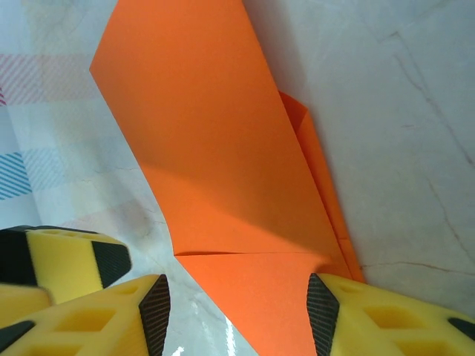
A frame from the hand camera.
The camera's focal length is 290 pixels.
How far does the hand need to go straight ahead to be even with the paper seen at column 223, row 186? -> Approximately 1.2 in.
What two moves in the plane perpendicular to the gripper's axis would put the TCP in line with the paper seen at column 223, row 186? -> Left 0.2 in and up 0.8 in.
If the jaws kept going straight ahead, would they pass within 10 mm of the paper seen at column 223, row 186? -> No.
